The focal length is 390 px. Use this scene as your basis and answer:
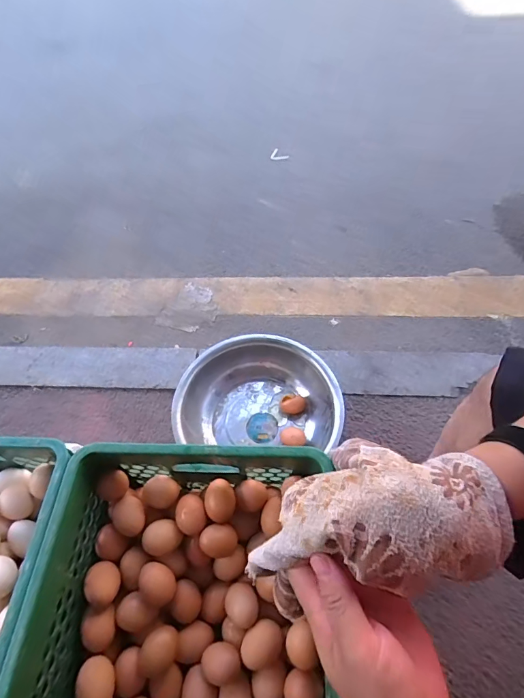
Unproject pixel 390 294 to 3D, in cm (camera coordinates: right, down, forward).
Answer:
(35.4, -15.1, 107.9)

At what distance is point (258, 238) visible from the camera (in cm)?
124.9

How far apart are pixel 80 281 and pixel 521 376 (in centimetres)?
115.0

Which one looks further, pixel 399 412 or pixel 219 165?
pixel 219 165

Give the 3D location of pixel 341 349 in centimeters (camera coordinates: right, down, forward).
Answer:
(19.8, -0.1, 97.8)

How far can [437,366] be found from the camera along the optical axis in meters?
0.925

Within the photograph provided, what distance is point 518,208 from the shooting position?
4.012 ft

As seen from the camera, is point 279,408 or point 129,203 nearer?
point 279,408

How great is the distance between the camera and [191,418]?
82.2 centimetres

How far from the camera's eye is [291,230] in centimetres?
125.8

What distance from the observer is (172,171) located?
4.525ft

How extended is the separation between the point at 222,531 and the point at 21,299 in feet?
3.311

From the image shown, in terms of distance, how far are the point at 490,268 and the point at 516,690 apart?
0.925 metres

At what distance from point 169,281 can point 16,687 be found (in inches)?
36.85

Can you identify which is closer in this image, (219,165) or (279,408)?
(279,408)

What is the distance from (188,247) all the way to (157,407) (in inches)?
22.37

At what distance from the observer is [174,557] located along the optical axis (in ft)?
1.666

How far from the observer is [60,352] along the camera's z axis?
98.4cm

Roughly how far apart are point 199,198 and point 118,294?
47.7 centimetres

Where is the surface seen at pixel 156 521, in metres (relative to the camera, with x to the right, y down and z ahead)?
(-0.137, 0.222, 0.506)

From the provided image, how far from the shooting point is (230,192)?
137.5 centimetres

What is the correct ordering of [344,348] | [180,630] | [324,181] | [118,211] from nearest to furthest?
1. [180,630]
2. [344,348]
3. [118,211]
4. [324,181]

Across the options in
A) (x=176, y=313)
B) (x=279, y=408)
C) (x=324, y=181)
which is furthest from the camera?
(x=324, y=181)
